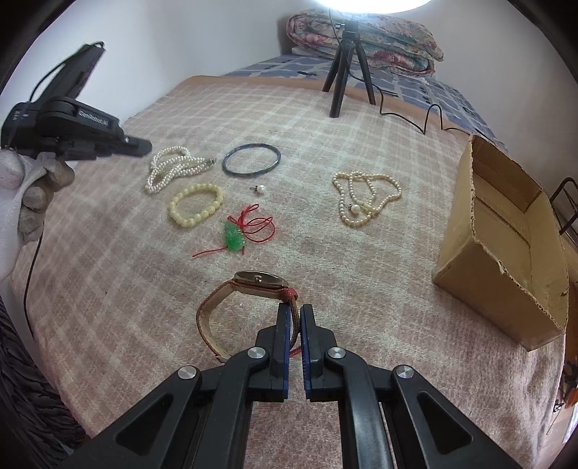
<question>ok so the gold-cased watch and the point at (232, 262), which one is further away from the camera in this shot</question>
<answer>the point at (232, 262)</answer>
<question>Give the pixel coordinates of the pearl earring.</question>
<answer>(260, 189)</answer>
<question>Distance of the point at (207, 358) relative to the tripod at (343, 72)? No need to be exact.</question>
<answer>44 cm</answer>
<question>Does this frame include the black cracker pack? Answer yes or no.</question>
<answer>no</answer>
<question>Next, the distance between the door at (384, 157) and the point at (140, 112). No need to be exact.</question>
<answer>not found</answer>
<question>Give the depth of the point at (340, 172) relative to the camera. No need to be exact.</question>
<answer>23 cm</answer>
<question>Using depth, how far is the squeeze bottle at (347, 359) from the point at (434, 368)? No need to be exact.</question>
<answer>not in frame</answer>
